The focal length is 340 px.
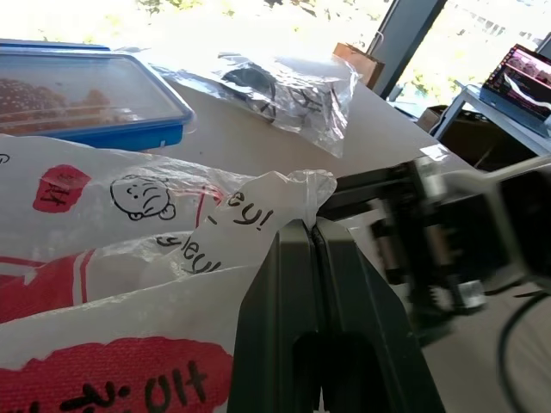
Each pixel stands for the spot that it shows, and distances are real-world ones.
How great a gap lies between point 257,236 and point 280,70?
1.642 feet

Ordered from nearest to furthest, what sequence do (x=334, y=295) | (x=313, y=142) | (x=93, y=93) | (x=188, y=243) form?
(x=334, y=295) → (x=188, y=243) → (x=93, y=93) → (x=313, y=142)

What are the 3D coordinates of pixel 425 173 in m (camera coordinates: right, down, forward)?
(0.071, -0.016, 0.158)

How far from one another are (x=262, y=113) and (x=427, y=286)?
38.3 cm

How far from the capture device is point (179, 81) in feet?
1.565

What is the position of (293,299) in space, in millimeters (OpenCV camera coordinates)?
(4, 18, 64)

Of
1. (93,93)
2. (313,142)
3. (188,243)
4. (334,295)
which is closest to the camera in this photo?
(334,295)

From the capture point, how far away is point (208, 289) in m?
0.101

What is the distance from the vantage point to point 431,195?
0.153 meters

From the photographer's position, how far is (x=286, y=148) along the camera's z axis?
0.457m

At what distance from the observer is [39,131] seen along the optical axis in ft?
0.737

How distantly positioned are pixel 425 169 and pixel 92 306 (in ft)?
0.478

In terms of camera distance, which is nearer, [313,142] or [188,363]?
[188,363]

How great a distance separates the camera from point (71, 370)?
84 mm

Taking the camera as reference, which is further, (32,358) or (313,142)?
(313,142)

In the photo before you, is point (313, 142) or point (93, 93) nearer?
point (93, 93)

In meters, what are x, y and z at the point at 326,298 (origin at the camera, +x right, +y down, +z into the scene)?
(0.010, 0.018, 0.067)

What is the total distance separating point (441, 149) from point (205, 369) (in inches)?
27.25

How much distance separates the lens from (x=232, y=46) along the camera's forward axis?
591 mm

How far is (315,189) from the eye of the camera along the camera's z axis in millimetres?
106

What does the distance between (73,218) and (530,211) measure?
195 mm

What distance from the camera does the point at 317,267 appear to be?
0.075 meters

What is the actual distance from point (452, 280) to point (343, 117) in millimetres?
435
